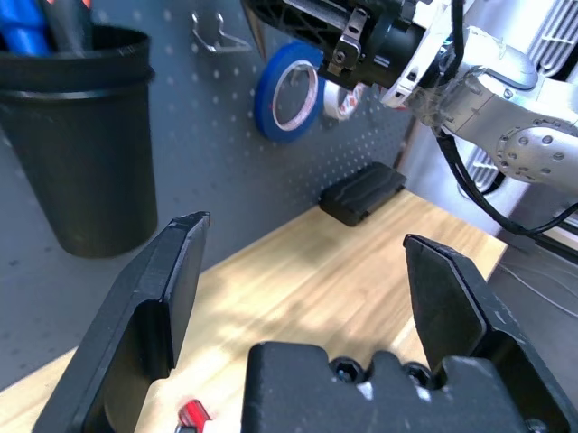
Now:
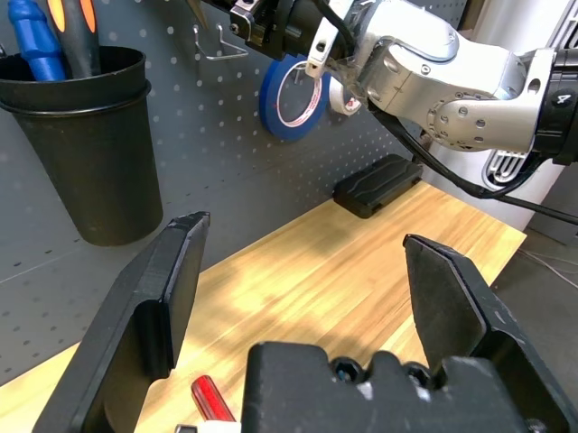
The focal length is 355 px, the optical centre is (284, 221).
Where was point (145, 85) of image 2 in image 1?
[148, 71]
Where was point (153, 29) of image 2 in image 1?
[148, 12]
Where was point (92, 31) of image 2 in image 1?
[86, 5]
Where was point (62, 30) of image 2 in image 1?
[51, 2]
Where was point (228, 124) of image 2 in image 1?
[222, 124]
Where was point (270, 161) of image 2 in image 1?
[261, 165]
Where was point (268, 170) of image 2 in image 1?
[259, 174]
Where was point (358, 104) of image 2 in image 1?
[349, 109]
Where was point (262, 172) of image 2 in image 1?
[252, 177]
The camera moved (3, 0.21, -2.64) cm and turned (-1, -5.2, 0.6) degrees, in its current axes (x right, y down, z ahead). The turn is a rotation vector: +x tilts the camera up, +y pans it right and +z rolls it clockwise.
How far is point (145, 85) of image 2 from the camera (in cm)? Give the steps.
Match in image 1: (148, 71)
Lens distortion: small
With the camera's turn undone = (148, 71) rotated by (1, 5.2, -0.6) degrees = (181, 70)
Disparity in x = 181 - 145 = 36 px
Pixels from centre = 181 - 284 = -103 px
Depth = (focal length * move right - pixels from centre * move ahead) / disparity = (355 * 3 - (-103) * (-2.64)) / 36 = (1065 - 271.92) / 36 = 793.08 / 36 = 22.0 cm
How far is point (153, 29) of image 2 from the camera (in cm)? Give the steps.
Match in image 1: (148, 12)
Lens distortion: small
With the camera's turn undone = (148, 12) rotated by (1, 5.2, -0.6) degrees = (180, 11)
Disparity in x = 180 - 153 = 27 px
Pixels from centre = 180 - 284 = -104 px
Depth = (focal length * move right - pixels from centre * move ahead) / disparity = (355 * 3 - (-104) * (-2.64)) / 27 = (1065 - 274.56) / 27 = 790.44 / 27 = 29.3 cm
